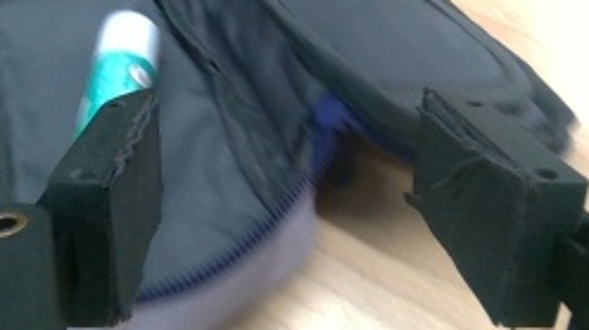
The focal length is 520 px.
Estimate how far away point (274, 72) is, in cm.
19.4
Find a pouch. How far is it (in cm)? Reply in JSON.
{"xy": [314, 36], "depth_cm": 17.9}
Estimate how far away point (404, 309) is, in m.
0.161
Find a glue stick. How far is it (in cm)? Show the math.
Location: (127, 55)
Endpoints: (92, 69), (152, 84)
Size in pixels = √((152 − 92)² + (84 − 69)²) = 62 px
Actual size ≈ 2.4 cm
Distance from the camera = focal length × actual size / size in pixels = 520 × 2.4 / 62 = 20.1 cm
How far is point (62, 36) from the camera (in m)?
0.248
